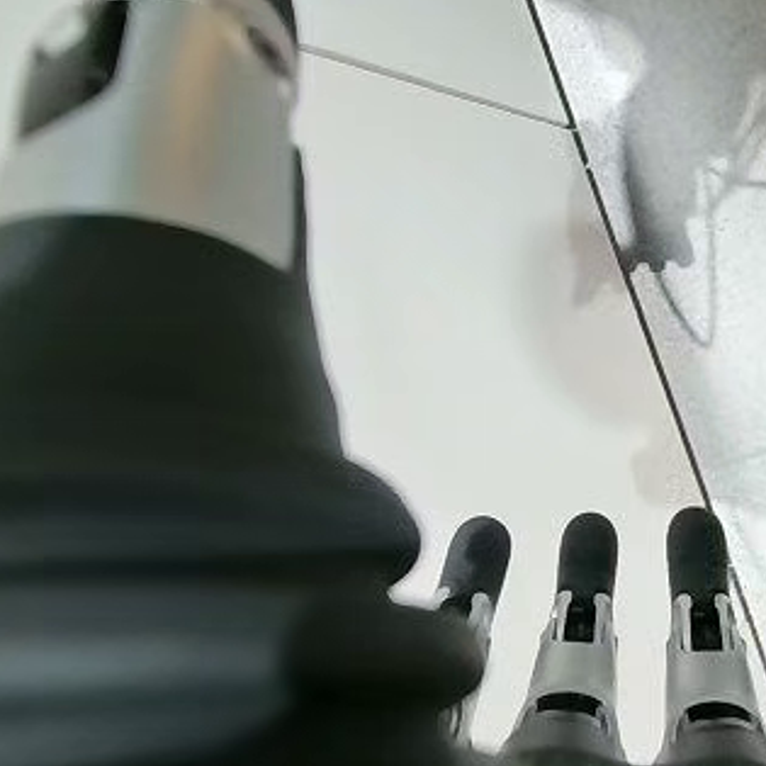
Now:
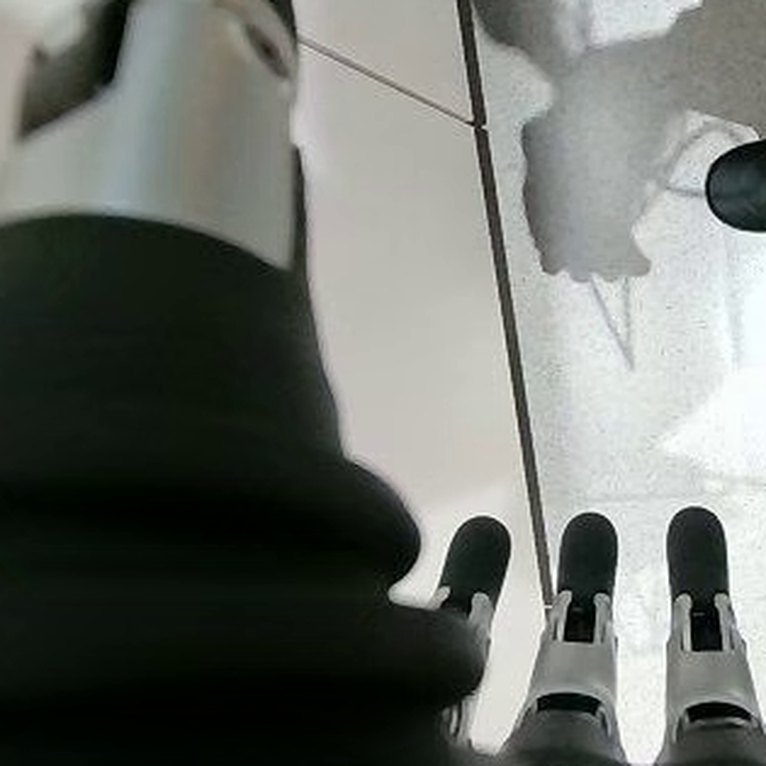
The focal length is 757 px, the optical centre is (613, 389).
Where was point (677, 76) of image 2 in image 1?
[748, 29]
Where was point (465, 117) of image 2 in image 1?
[560, 122]
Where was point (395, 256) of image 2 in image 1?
[535, 258]
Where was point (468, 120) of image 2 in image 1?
[562, 124]
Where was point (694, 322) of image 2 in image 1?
out of view
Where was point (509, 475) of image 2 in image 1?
[668, 441]
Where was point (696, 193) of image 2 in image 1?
out of view
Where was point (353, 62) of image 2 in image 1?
[468, 95]
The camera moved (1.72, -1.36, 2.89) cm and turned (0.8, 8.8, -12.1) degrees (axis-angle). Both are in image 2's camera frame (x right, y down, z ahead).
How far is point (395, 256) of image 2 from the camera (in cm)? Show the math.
Same point in image 1: (535, 258)
Lens distortion: small
Without the rotation = (535, 258) rotated by (-0.8, -8.8, 12.1) degrees = (445, 239)
Shift in x = 445 - 395 = 50 px
Pixels from centre = 445 - 613 = -168 px
Depth = (focal length × move right - pixels from centre × move ahead) / shift = (757 × 1.72 - (-168) × 2.89) / 50 = (1302.04 - (-485.52)) / 50 = 1787.56 / 50 = 35.8 cm
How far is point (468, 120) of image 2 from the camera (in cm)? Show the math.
Same point in image 1: (562, 124)
Lens distortion: small
Without the rotation = (562, 124) rotated by (-0.8, -8.8, 12.1) degrees = (501, 114)
Shift in x = 501 - 468 = 33 px
Pixels from centre = 501 - 613 = -112 px
Depth = (focal length × move right - pixels from centre × move ahead) / shift = (757 × 1.72 - (-112) × 2.89) / 33 = (1302.04 - (-323.68)) / 33 = 1625.72 / 33 = 49.3 cm
